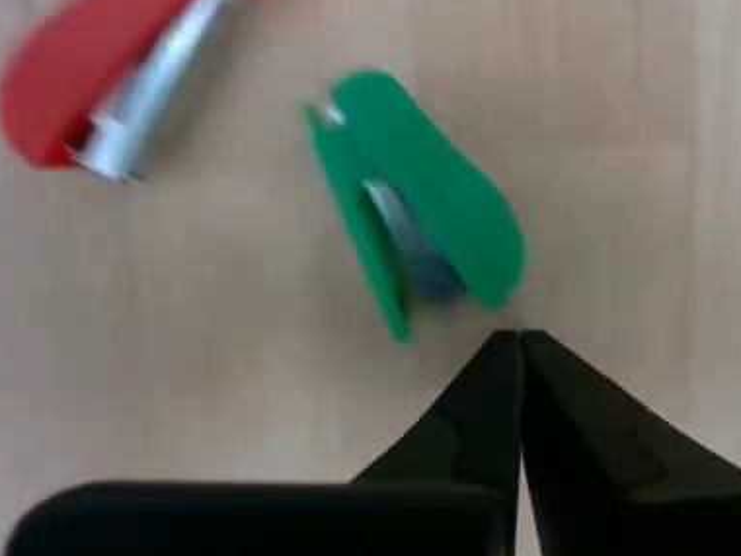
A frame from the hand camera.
<question>in the cam frame, jaws up or down toward the red stapler remover at x=96, y=69</question>
<answer>up</answer>
<question>Can you tell how far the red stapler remover at x=96, y=69 is from the camera in inches? Round it. Number only.</question>
<answer>4</answer>
<question>gripper to the red stapler remover at x=96, y=69: go left or go right?</question>
<answer>left</answer>
